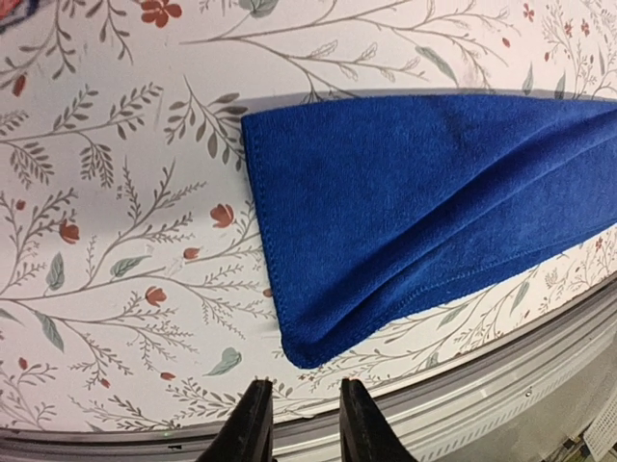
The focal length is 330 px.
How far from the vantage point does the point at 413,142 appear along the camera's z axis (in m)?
0.167

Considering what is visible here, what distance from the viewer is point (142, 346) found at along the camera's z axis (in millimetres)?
165

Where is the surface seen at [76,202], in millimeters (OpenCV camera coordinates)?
(-111, -12, 133)

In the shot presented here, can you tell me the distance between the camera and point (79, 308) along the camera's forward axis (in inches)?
5.83

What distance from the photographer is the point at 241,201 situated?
0.511 feet

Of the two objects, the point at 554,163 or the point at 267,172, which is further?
the point at 554,163

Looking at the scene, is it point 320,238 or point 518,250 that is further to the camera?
point 518,250

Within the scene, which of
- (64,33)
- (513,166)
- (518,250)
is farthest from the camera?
(518,250)

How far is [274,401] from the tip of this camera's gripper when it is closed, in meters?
0.129

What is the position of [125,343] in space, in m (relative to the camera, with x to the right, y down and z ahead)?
(-0.103, 0.067, 0.161)

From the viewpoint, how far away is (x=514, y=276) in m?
0.229

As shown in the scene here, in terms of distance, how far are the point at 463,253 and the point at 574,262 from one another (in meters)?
0.180

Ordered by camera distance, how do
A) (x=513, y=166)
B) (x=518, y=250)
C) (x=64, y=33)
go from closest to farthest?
(x=64, y=33) < (x=513, y=166) < (x=518, y=250)

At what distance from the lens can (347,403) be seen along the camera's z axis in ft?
0.252

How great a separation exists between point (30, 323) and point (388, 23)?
0.864 ft

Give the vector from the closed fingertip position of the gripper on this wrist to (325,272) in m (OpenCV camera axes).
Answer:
(0.010, -0.027, 0.083)

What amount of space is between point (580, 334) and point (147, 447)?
0.504m

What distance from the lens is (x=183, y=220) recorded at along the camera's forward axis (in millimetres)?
151

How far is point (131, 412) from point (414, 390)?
0.707 ft

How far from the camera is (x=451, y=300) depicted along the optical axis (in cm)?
21.3

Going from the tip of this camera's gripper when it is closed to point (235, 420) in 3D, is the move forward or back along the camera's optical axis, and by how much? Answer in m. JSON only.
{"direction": "back", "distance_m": 0.025}

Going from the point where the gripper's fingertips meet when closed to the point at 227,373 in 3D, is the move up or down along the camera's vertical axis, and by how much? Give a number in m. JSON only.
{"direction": "down", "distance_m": 0.039}

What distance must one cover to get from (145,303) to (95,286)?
29 millimetres

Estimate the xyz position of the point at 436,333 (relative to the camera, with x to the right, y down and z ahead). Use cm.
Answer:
(9.6, 7.9, 22.1)

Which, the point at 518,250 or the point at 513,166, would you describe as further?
the point at 518,250

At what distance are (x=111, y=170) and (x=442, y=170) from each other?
0.175 m

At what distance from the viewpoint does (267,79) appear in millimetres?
141
